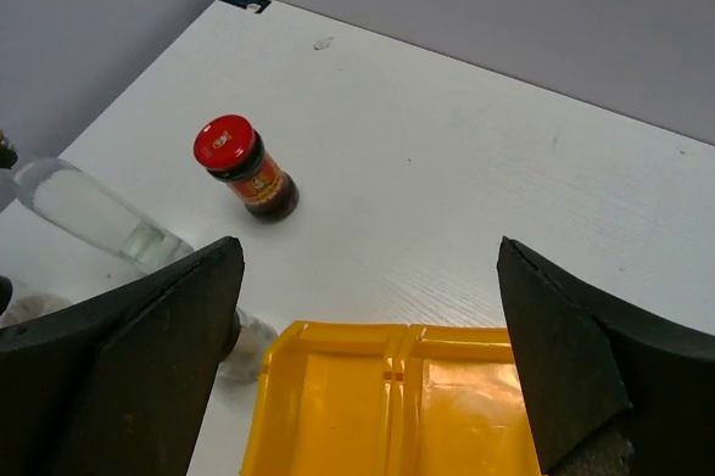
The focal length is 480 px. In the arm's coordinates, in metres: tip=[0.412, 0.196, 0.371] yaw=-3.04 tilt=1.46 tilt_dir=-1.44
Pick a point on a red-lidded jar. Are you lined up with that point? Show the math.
Red-lidded jar: at (228, 147)
Where the gripper would land if lowered straight down: (461, 413)
Gap right in the image ≈ -0.209 m
Gap up in the image ≈ 0.233 m
Image right, in the arm's axes = (cos(yaw), sin(yaw)) = (cos(-3.04), sin(-3.04)) = (-0.995, -0.101)
Image up, in the arm's axes = (-sin(yaw), cos(yaw)) = (0.101, -0.995)
Move = gap right * image right + gap up * image up = -0.209 * (-0.995, -0.101) + 0.233 * (0.101, -0.995) = (0.231, -0.211) m
New position = tip + move = (0.412, 0.196) + (0.231, -0.211) = (0.643, -0.015) m
Length of the move = sqrt(0.231^2 + (-0.211)^2) = 0.313 m
Lined up (within 0.02 m)? 0.313 >= 0.02, so no
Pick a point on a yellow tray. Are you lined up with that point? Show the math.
Yellow tray: at (361, 401)
Where the gripper would land if lowered straight down: (461, 413)
Gap right in the image ≈ -0.097 m
Gap up in the image ≈ 0.013 m
Image right, in the arm's axes = (cos(yaw), sin(yaw)) = (cos(-3.04), sin(-3.04)) = (-0.995, -0.101)
Image up, in the arm's axes = (-sin(yaw), cos(yaw)) = (0.101, -0.995)
Move = gap right * image right + gap up * image up = -0.097 * (-0.995, -0.101) + 0.013 * (0.101, -0.995) = (0.098, -0.003) m
New position = tip + move = (0.412, 0.196) + (0.098, -0.003) = (0.510, 0.193) m
Length of the move = sqrt(0.098^2 + (-0.003)^2) = 0.098 m
Lined up (within 0.02 m)? 0.098 >= 0.02, so no
